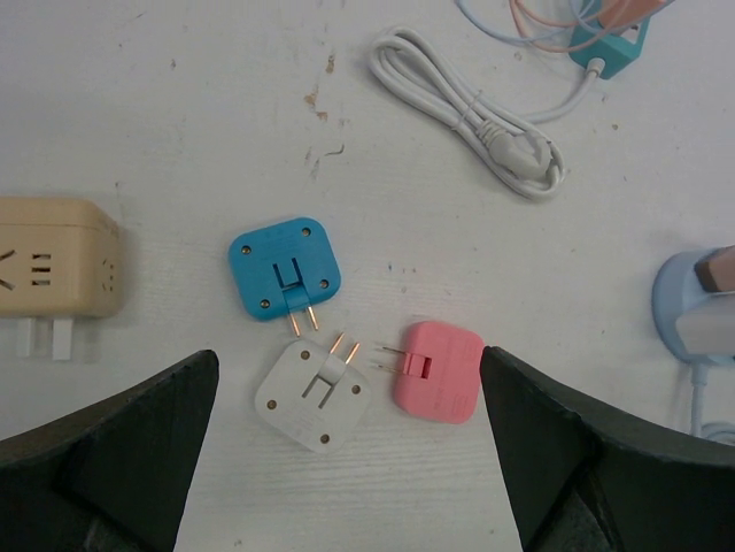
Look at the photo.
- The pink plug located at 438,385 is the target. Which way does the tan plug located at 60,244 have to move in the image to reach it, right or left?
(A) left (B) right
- B
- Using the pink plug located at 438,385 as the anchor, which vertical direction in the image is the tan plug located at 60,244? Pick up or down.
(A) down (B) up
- B
